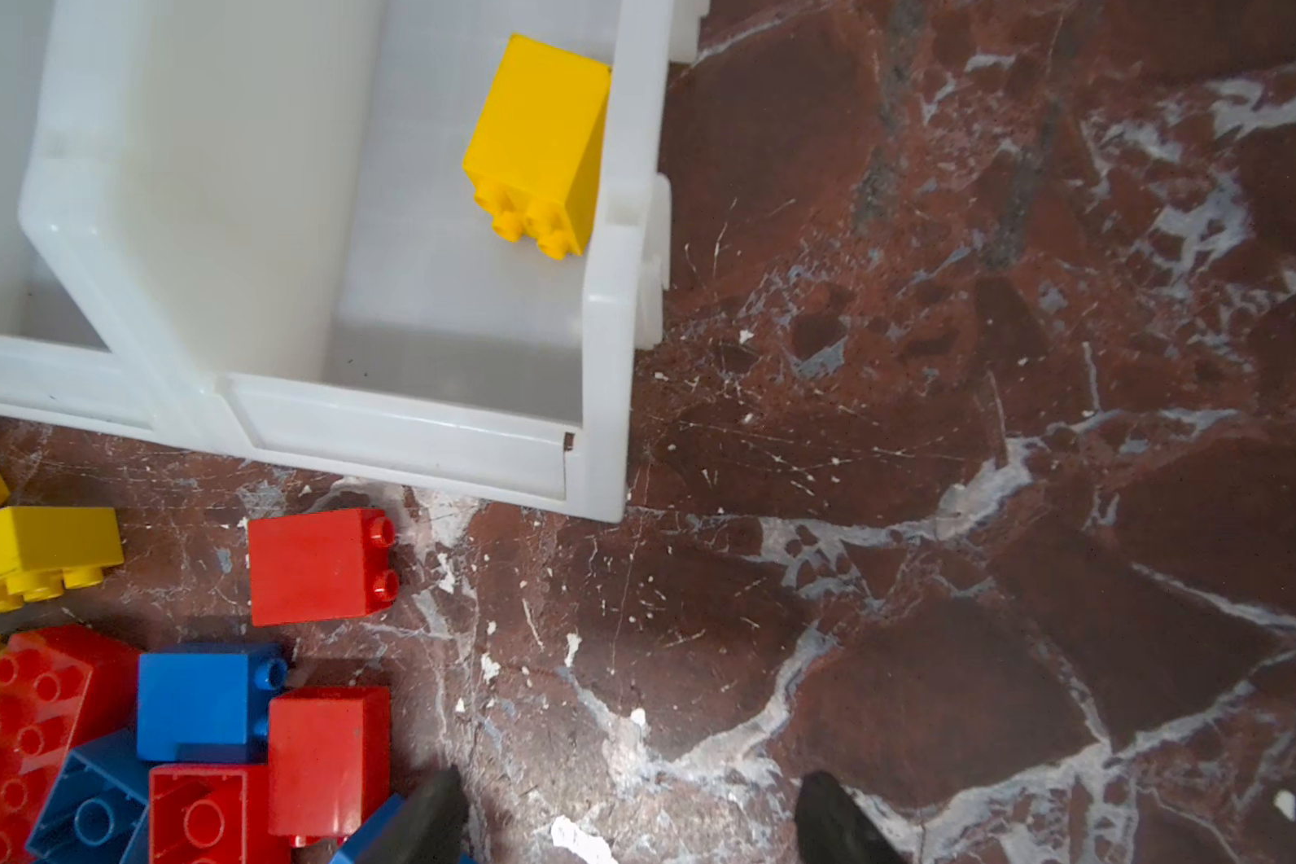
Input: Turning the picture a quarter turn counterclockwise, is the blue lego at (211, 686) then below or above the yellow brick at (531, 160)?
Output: below
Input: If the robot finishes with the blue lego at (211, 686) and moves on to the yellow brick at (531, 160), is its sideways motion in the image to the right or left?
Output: right
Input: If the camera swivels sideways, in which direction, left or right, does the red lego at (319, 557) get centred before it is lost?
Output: left
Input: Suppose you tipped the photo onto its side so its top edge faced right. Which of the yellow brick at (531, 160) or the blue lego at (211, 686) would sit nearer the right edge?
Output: the yellow brick
